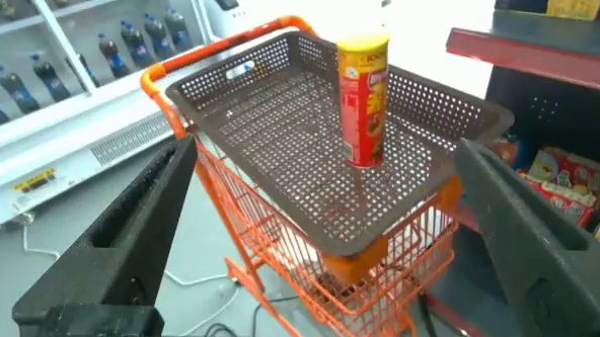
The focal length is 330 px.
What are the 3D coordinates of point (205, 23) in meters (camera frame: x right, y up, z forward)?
(-0.499, 0.763, 1.725)

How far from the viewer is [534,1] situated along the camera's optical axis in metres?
0.598

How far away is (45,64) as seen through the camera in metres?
1.433

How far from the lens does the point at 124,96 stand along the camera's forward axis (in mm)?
1603

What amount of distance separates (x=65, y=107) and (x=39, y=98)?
4.84 inches

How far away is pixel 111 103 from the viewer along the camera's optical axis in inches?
62.63

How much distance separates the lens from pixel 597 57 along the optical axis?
477 millimetres

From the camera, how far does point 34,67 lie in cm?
141.7

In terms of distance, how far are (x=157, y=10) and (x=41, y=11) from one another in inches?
19.04

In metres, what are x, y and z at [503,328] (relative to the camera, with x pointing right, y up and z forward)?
(0.556, -0.438, 0.898)

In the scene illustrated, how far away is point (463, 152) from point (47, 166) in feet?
6.219

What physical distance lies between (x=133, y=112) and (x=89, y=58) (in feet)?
1.014

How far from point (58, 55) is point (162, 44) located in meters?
0.459

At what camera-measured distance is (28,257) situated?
144.7 cm

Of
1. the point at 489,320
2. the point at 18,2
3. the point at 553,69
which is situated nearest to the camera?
the point at 553,69

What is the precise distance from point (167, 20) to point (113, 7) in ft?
0.799

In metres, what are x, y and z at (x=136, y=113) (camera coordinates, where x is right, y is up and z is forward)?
(-0.828, 0.277, 1.657)

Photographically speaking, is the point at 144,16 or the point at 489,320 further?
the point at 144,16

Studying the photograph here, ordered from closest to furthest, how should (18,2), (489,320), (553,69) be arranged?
(553,69) → (489,320) → (18,2)

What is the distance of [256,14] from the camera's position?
1.892 m

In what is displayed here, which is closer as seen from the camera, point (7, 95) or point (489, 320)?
point (489, 320)

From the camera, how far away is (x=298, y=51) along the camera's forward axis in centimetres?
73.9

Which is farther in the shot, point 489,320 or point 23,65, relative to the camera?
point 23,65
